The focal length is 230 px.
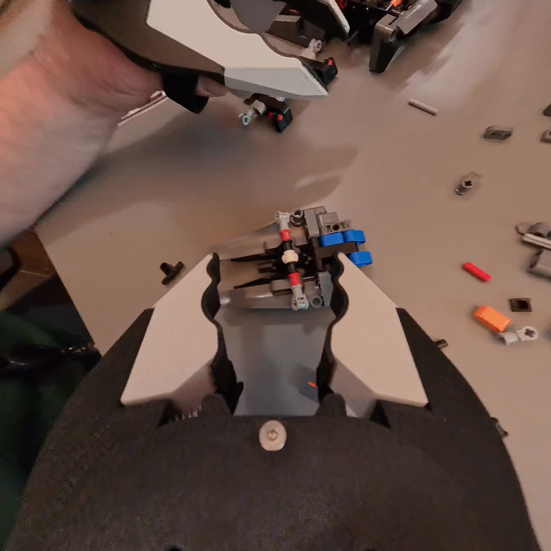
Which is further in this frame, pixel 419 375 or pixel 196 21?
pixel 196 21

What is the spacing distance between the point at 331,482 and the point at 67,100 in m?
0.276

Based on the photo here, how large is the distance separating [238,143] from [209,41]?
9.9 cm

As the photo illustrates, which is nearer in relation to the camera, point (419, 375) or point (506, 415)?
point (419, 375)

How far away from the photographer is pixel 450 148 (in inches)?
6.79

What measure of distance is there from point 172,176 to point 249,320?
0.165m

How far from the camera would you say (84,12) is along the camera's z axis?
0.112m

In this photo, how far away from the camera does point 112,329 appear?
0.202 meters

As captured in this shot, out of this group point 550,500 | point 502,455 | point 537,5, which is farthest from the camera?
point 537,5

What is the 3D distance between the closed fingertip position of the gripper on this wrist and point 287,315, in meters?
0.048

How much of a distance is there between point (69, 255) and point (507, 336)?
1.182 feet

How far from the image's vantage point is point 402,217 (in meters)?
0.168

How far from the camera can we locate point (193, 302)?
0.091m

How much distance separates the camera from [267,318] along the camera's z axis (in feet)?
0.568

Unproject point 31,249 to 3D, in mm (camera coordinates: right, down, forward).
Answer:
(-618, -65, 585)

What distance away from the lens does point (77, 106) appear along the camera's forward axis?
7.11 inches

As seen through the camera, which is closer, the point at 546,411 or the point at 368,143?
the point at 546,411

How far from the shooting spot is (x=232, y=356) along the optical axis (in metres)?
0.172

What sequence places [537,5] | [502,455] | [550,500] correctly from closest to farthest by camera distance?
[502,455]
[550,500]
[537,5]

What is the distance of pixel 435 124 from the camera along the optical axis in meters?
0.180

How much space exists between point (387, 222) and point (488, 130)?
93mm

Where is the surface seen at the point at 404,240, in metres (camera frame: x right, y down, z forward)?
(0.092, -0.025, 0.164)

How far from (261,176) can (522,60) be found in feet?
0.707

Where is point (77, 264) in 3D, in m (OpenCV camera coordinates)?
(-0.197, -0.011, 0.230)

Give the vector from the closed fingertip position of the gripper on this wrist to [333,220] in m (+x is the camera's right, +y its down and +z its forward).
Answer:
(0.039, -0.023, 0.007)

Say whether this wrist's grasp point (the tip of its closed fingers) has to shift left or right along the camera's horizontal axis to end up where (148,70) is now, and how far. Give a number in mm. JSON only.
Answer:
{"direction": "left", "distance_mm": 80}

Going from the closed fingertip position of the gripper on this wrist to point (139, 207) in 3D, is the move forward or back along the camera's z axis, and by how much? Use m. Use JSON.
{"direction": "forward", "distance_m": 0.077}
